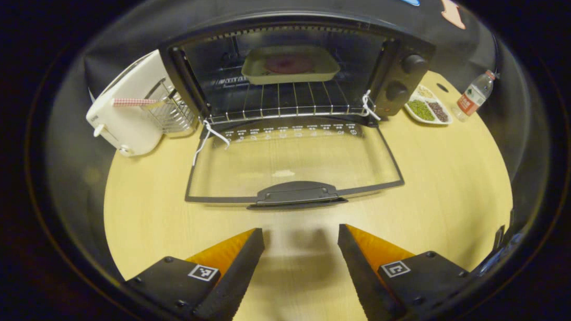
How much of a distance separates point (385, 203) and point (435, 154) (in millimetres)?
169

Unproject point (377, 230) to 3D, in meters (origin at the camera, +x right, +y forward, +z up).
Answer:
(0.117, 0.175, -0.105)

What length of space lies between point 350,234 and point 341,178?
0.106 m

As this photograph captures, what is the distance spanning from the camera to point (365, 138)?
241 mm

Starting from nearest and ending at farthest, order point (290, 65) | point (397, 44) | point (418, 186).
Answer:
point (397, 44) → point (418, 186) → point (290, 65)

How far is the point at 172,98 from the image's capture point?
202mm

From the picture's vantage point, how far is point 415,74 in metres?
0.151

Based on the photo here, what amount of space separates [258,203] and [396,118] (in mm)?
303

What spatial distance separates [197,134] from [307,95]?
214mm

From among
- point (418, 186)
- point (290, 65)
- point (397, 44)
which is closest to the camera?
point (397, 44)

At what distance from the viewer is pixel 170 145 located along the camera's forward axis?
27.5cm

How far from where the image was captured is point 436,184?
0.634ft

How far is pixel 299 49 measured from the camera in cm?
24.1

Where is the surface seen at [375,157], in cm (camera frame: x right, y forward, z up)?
(13.5, 22.4, 0.5)

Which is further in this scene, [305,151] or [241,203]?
[305,151]

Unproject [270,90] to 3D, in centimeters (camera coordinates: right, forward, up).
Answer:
(-2.5, 24.9, 13.0)

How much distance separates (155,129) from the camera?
0.845 feet

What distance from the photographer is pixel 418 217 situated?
17.4cm

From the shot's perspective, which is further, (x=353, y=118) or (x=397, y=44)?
(x=353, y=118)

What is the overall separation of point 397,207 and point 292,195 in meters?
0.153

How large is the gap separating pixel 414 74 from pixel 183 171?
1.294 feet

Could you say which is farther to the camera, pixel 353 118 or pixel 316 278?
pixel 353 118

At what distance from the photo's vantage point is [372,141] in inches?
9.33
